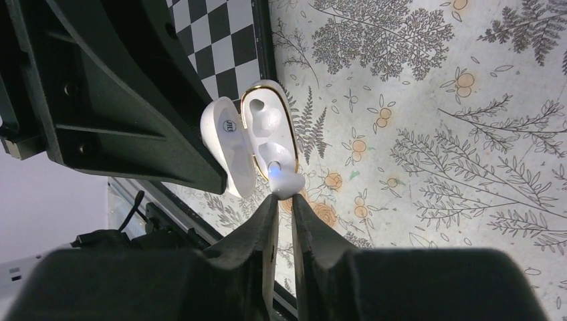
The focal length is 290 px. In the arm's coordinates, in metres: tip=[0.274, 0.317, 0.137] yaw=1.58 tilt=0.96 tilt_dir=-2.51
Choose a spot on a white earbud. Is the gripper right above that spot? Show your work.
White earbud: pixel (286, 180)
Spot straight below the gripper: (284, 199)
Offset right in the picture ≈ 0.003 m
Offset up in the picture ≈ 0.010 m
Picture right, in the arm's axes = (cos(yaw), sin(yaw)) = (cos(1.58), sin(1.58)) = (-0.009, 1.000)
Picture up, in the arm's axes = (-sin(yaw), cos(yaw)) = (-1.000, -0.009)
Move = offset right * picture right + offset up * picture up = 0.003 * (-0.009, 1.000) + 0.010 * (-1.000, -0.009) = (-0.010, 0.003) m
New position = tip + move = (0.274, 0.317) + (-0.010, 0.003) = (0.264, 0.320) m
Distance to move = sqrt((-0.010)^2 + 0.003^2) = 0.010 m
Lined up (within 0.02 m)? 0.010 < 0.02, so yes
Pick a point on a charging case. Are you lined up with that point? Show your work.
Charging case: pixel (249, 140)
Spot straight below the gripper: (284, 199)
Offset right in the picture ≈ -0.016 m
Offset up in the picture ≈ 0.030 m
Picture right, in the arm's axes = (cos(yaw), sin(yaw)) = (cos(1.58), sin(1.58)) = (-0.009, 1.000)
Picture up, in the arm's axes = (-sin(yaw), cos(yaw)) = (-1.000, -0.009)
Move = offset right * picture right + offset up * picture up = -0.016 * (-0.009, 1.000) + 0.030 * (-1.000, -0.009) = (-0.030, -0.016) m
New position = tip + move = (0.274, 0.317) + (-0.030, -0.016) = (0.244, 0.301) m
Distance to move = sqrt((-0.030)^2 + (-0.016)^2) = 0.034 m
Lined up (within 0.02 m)? 0.034 >= 0.02, so no
